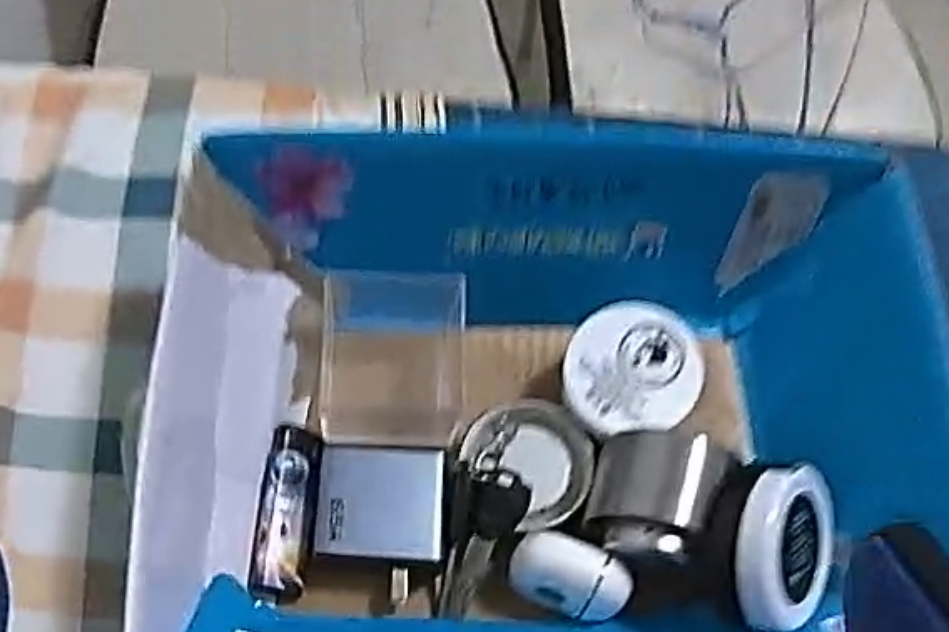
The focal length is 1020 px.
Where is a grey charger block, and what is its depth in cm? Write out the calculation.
Pixel: (385, 504)
Endpoints: (320, 500), (442, 507)
Size in the image = √((442 - 320)² + (507 - 500)²) = 122 px
Physical size ≈ 5.4 cm
Distance = focal length × physical size / size in the image = 1020 × 5.4 / 122 = 45.1 cm
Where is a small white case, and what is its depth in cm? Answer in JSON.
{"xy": [570, 572], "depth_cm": 42.0}
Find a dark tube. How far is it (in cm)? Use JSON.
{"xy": [286, 514], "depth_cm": 44.9}
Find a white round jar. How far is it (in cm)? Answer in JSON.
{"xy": [634, 363], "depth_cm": 47.0}
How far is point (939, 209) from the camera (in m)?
0.573
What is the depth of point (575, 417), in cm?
46.4
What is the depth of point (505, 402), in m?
0.500
